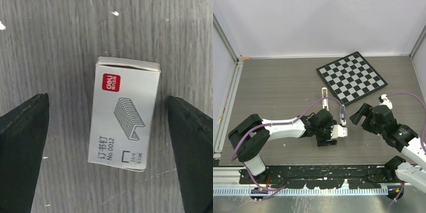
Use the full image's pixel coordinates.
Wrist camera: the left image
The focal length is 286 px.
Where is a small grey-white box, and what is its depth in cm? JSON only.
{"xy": [125, 112], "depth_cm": 13.9}
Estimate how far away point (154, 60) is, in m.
0.147
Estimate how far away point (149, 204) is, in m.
0.171
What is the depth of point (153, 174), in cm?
16.6
